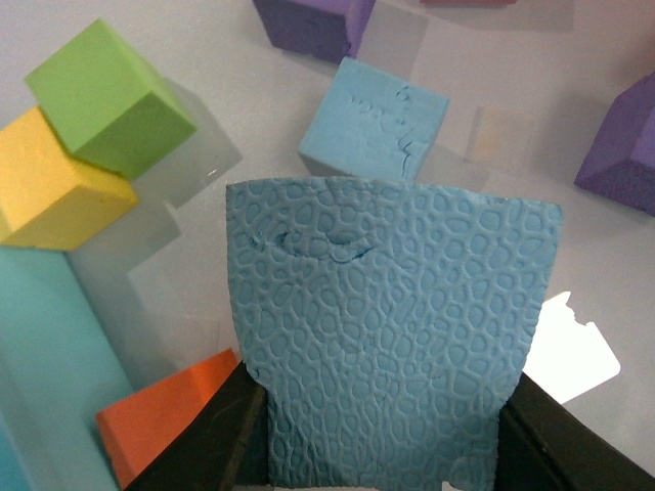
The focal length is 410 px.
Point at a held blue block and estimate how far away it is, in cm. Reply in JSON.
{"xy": [395, 326], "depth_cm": 7.4}
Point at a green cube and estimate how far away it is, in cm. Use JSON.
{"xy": [106, 97], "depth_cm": 23.3}
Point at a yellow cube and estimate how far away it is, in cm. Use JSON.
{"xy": [55, 185], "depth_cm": 23.4}
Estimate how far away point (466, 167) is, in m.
0.267
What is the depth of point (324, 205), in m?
0.073
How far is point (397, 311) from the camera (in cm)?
7.4
